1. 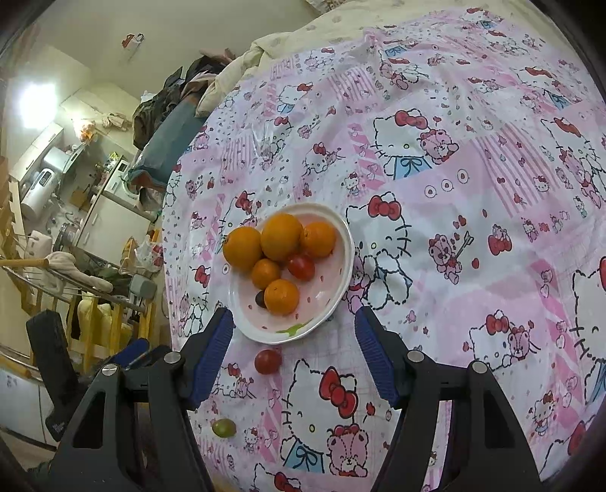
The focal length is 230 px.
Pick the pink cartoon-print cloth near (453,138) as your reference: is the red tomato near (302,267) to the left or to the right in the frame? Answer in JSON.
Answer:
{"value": "left"}
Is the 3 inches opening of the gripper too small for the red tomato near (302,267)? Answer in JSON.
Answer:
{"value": false}
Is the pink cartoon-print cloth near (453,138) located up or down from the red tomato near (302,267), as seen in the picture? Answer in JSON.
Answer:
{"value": "up"}
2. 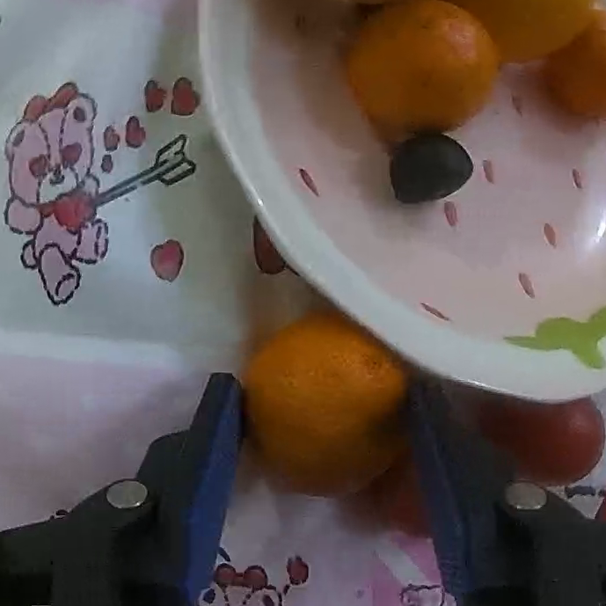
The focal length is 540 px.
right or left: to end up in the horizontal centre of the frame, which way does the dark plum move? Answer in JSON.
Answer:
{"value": "left"}
